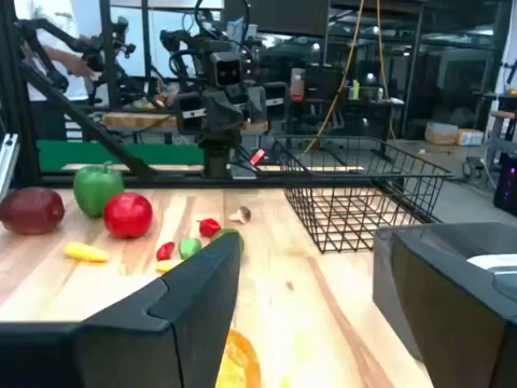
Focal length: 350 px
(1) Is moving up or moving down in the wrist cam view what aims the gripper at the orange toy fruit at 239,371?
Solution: Down.
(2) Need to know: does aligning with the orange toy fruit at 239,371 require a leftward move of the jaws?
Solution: Yep.
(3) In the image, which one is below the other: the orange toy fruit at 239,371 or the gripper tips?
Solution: The orange toy fruit at 239,371.
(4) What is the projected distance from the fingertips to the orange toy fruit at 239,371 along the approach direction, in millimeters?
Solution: 128 millimetres.
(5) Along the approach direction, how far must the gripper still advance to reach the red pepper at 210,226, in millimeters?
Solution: 378 millimetres.
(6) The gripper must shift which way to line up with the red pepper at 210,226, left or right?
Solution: Left.
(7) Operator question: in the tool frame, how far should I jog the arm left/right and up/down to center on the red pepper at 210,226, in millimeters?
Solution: Left: 132 millimetres, down: 178 millimetres.
